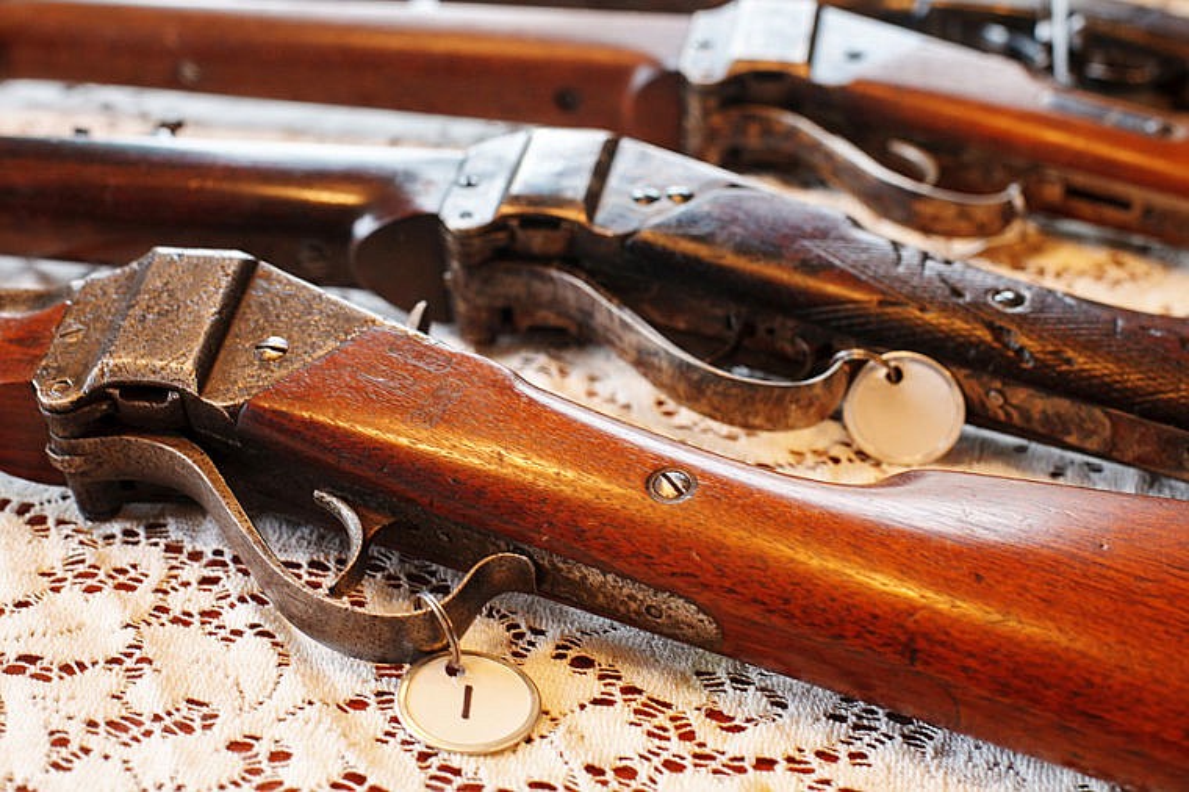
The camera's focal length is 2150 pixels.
Operator: How far away from the viewer does the trigger at x=354, y=537 sit? A rough figure will do. Use a full sentence.
Robot: In this image, the depth of the trigger at x=354, y=537 is roughly 48cm.
Operator: camera to the trigger guard at x=271, y=570 distance pls
A rough figure will do. Use a full sentence.
Robot: The z-distance from the camera to the trigger guard at x=271, y=570 is 48cm.
